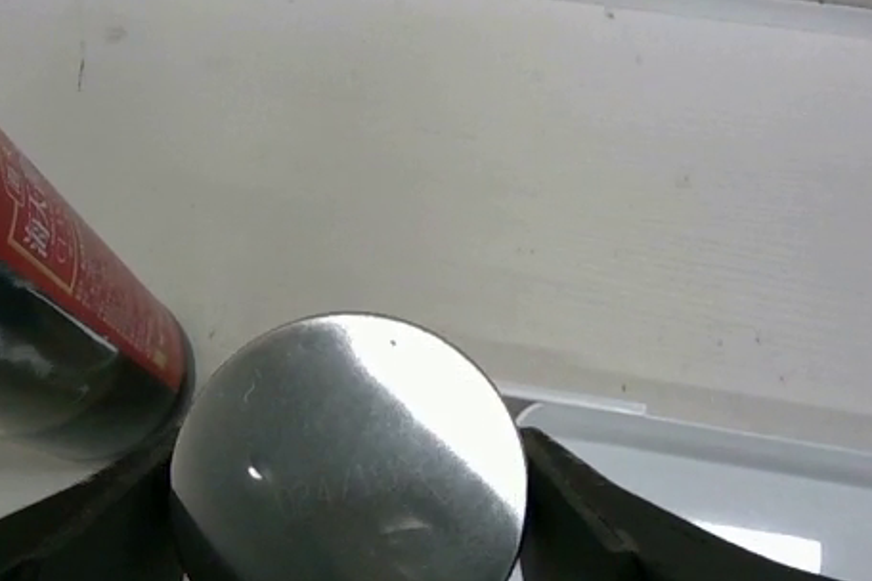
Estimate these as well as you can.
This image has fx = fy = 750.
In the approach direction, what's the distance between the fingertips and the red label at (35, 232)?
I'd say 3.6 cm.
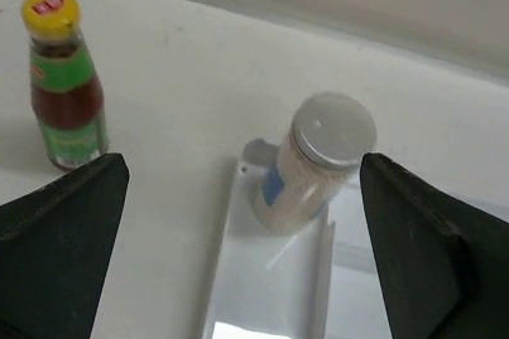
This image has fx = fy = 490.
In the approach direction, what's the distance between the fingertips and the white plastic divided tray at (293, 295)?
I'd say 6.3 cm.
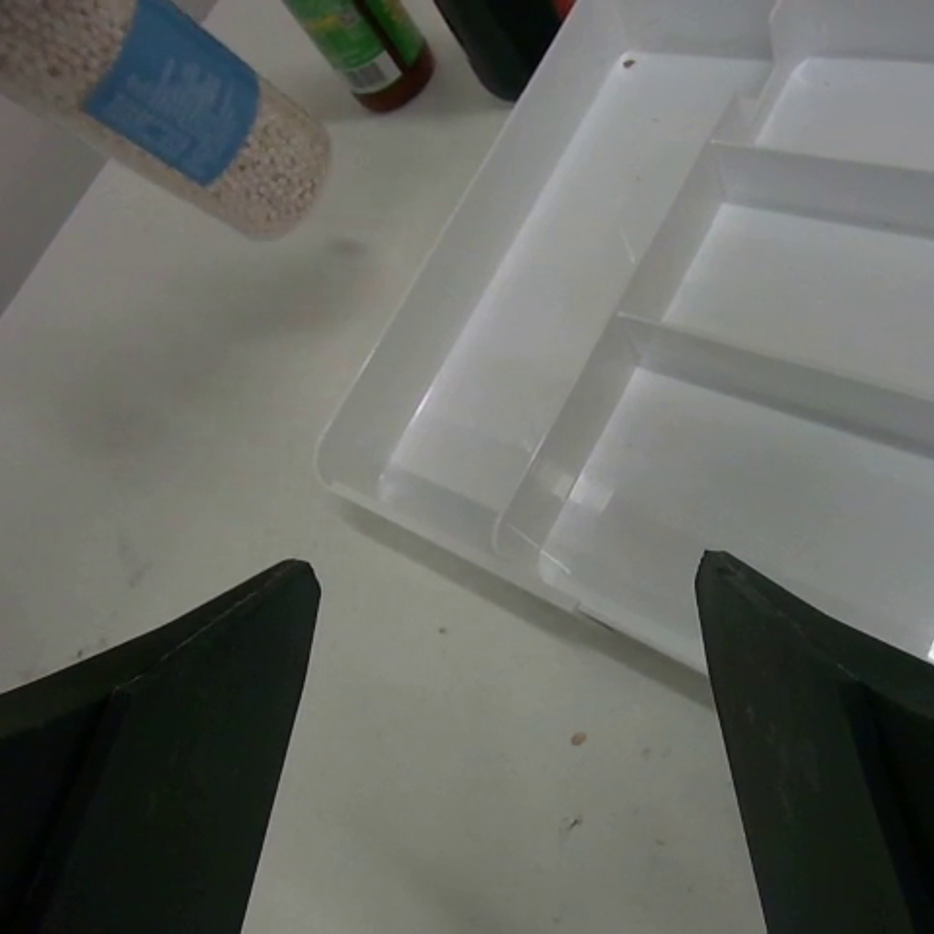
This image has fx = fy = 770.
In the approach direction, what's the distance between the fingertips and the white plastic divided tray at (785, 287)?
I'd say 16.3 cm.
